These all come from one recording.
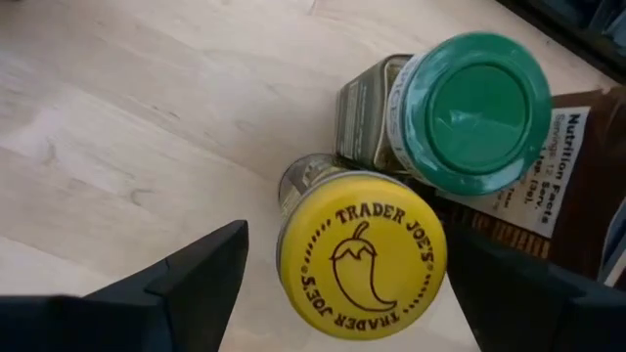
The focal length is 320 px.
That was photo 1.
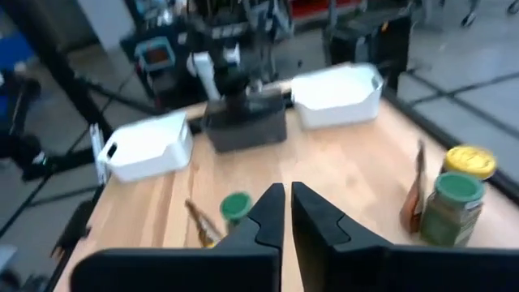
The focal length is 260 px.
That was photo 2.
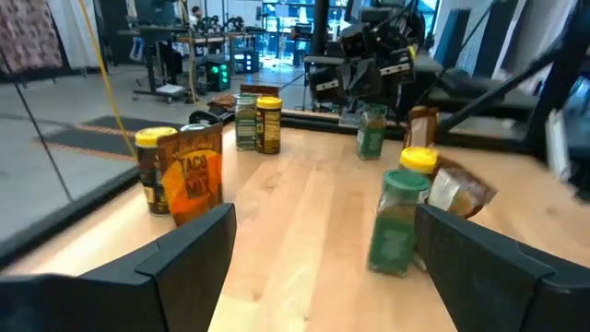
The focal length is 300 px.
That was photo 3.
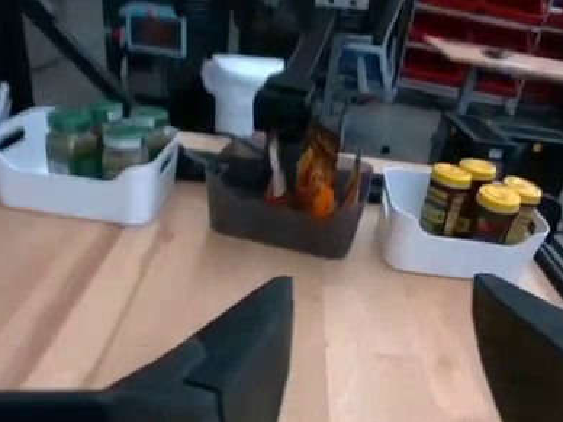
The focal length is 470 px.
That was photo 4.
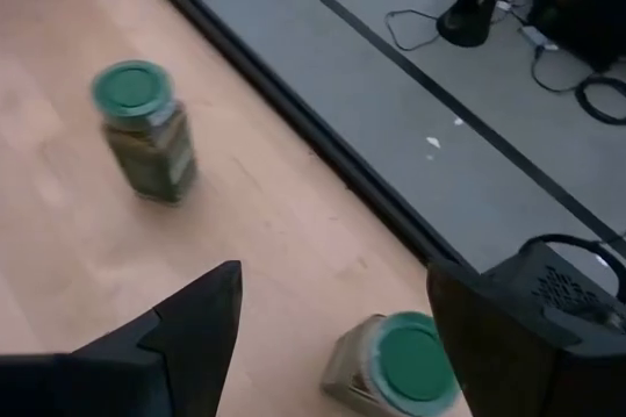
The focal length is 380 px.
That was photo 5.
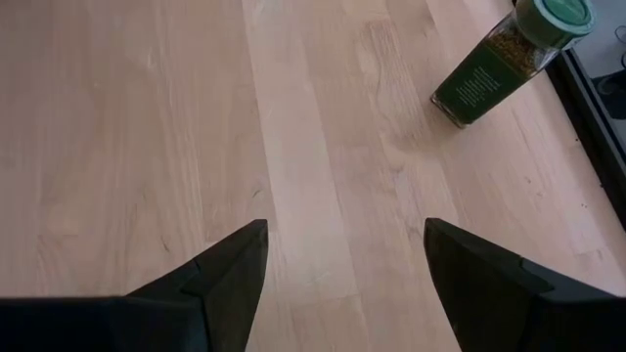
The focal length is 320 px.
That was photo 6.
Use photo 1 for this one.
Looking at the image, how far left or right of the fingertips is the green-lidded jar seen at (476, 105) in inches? right 1.3
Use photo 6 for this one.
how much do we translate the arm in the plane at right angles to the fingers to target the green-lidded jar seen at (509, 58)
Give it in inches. right 4.7, up 2.2
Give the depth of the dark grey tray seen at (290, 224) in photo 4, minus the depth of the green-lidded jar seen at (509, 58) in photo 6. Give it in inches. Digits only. 13.6
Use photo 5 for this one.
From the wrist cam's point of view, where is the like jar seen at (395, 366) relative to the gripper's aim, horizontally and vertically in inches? right 1.3, down 2.6
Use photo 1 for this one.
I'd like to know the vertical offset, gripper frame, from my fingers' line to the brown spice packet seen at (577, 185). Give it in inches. up 0.9
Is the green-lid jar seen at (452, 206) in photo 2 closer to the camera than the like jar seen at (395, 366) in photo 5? No
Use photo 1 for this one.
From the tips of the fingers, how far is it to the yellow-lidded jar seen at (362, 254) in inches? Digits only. 0.9
